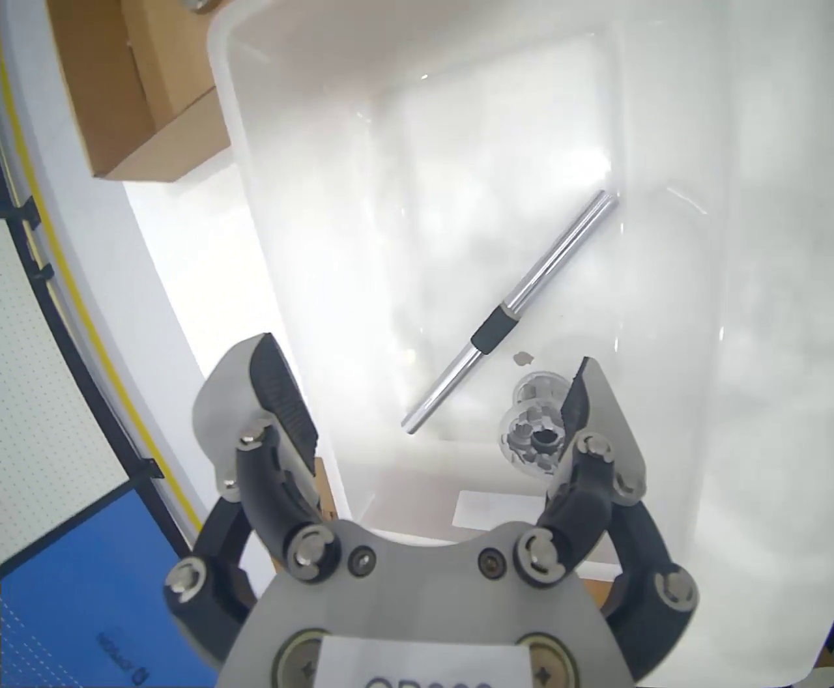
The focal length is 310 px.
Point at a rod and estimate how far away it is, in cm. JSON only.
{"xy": [515, 306], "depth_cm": 19.8}
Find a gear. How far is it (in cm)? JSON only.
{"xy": [536, 438], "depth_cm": 18.8}
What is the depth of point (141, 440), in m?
1.23
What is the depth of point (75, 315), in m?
1.12
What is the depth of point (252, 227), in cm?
25.3
